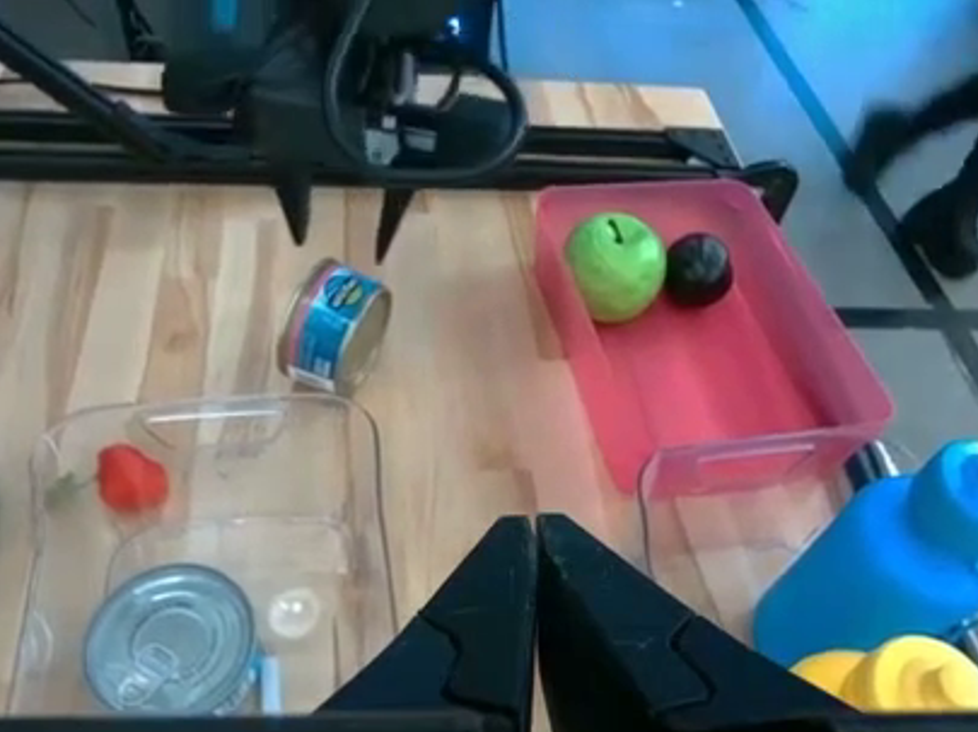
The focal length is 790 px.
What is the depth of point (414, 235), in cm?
66.7
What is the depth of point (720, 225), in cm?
66.5
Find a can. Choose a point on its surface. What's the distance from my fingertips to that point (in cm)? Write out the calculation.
Where the fingertips would meet: pixel (550, 557), depth ≈ 10.9 cm
Can: pixel (339, 327), depth ≈ 49.2 cm
Forward = object depth - fingertip depth = 49.2 - 10.9 = 38.3 cm
Right of the fingertips ≈ -9.5 cm
Down from the fingertips ≈ -7.9 cm
Distance = sqrt(forward^2 + right^2 + down^2) = sqrt(38.3^2 + (-9.5)^2 + (-7.9)^2) = 40.2 cm
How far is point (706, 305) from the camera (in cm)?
62.9
